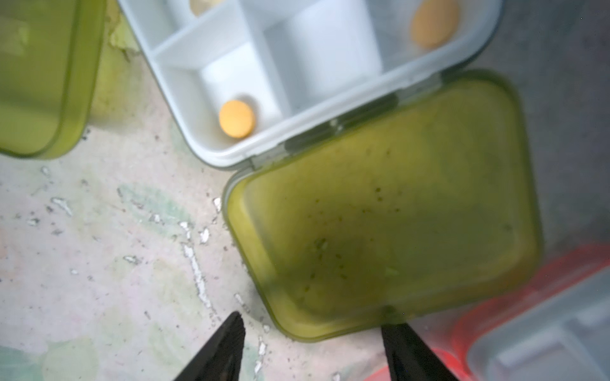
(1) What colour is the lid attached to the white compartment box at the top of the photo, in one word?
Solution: Green
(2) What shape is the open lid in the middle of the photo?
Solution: Rectangular with rounded corners
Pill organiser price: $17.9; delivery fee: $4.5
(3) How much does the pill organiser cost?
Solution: $17.9
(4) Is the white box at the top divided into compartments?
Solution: Yes, it is
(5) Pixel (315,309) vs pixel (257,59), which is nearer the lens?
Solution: pixel (257,59)
